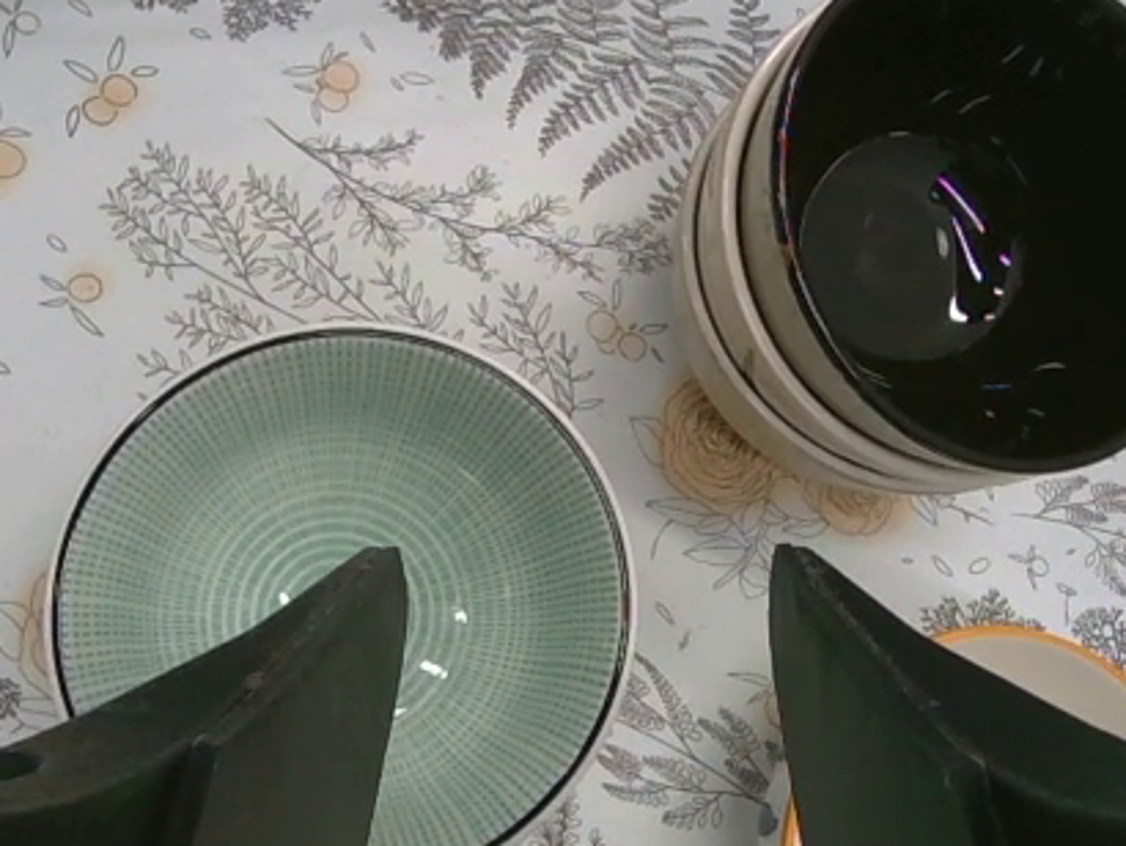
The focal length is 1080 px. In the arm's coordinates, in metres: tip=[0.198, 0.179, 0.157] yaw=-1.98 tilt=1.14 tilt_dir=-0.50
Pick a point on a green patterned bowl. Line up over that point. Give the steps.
Green patterned bowl: pixel (322, 443)
Where the gripper would land: (502, 634)
Offset right in the image ≈ -0.043 m
Offset up in the image ≈ 0.041 m
Image right, in the arm's axes = (cos(yaw), sin(yaw)) = (cos(-1.98), sin(-1.98)) = (-0.398, -0.917)
Image up, in the arm's axes = (-sin(yaw), cos(yaw)) = (0.917, -0.398)
Move = offset right × image right + offset up × image up = -0.043 × (-0.398, -0.917) + 0.041 × (0.917, -0.398) = (0.055, 0.023) m
Target = tip + move = (0.198, 0.179) + (0.055, 0.023) = (0.253, 0.202) m
Length of the move = √(0.055² + 0.023²) = 0.060 m
Lined up before the move (within 0.02 m)? 0.060 ≥ 0.02, so no
